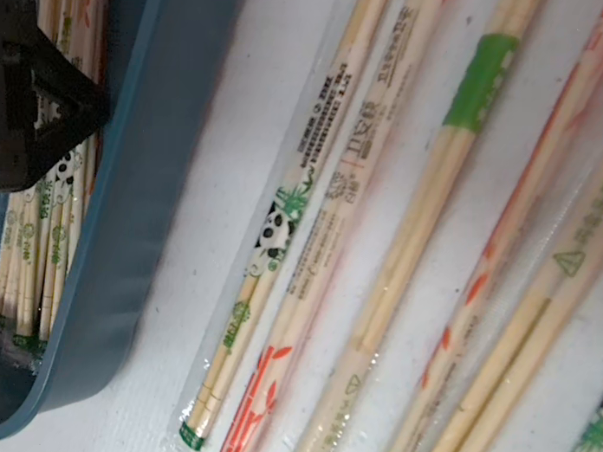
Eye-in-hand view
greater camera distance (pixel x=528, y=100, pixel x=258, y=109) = pixel x=258, y=109
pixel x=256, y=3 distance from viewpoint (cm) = 25.3
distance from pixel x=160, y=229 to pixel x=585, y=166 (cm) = 14.2
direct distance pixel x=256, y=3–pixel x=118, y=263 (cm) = 11.5
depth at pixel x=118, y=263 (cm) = 22.5
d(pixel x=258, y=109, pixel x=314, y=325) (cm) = 8.3
